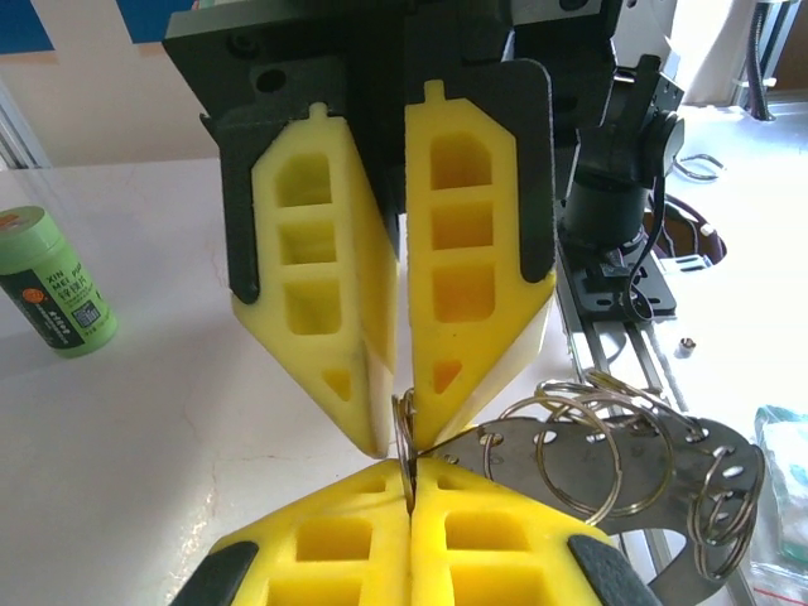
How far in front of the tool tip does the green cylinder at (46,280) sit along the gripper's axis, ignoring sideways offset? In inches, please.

Something like 9.5 inches.

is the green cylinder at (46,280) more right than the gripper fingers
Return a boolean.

False

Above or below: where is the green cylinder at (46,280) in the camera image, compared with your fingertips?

In the camera image, the green cylinder at (46,280) is above the fingertips.

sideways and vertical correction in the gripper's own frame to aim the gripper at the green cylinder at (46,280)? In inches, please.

The gripper should go 9.9 inches left and 2.4 inches down.

